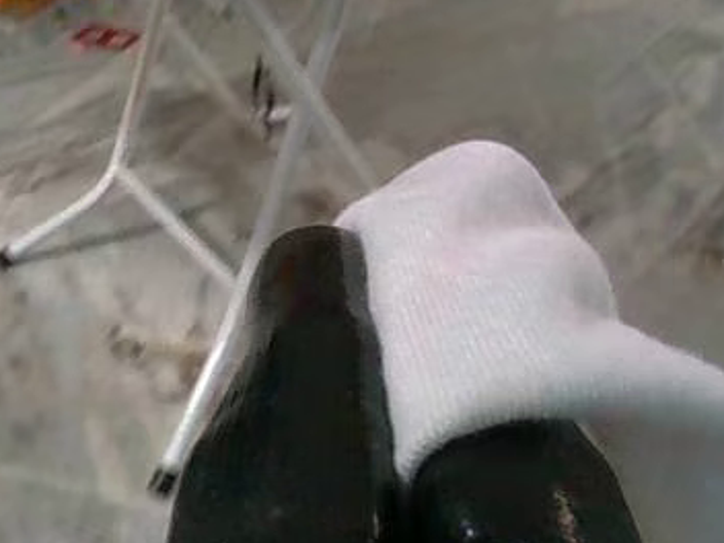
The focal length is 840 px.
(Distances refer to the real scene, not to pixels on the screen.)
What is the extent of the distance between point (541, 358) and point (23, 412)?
109.6cm

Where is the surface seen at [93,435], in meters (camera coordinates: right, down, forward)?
(-0.332, 0.201, 1.030)

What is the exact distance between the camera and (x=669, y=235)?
1268 millimetres

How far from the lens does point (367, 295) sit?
79mm

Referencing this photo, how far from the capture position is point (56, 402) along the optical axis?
106.5cm

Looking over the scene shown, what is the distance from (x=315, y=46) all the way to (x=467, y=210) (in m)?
0.811

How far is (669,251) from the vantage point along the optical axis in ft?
4.074

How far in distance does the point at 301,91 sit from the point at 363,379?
0.798 meters

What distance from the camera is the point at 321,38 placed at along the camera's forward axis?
0.862m

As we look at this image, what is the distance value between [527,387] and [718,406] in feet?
0.065

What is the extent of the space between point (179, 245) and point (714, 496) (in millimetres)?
1229

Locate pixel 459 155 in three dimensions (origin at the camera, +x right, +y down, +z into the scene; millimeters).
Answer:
(12, -15, 108)

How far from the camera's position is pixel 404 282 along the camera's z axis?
0.253 feet

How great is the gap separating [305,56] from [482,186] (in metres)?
0.819

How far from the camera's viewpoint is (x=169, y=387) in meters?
1.079

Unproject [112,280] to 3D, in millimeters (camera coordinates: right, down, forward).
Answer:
(-367, 12, 1215)

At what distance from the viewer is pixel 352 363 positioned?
65mm

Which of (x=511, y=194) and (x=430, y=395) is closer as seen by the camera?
(x=430, y=395)

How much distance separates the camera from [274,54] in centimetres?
78.7
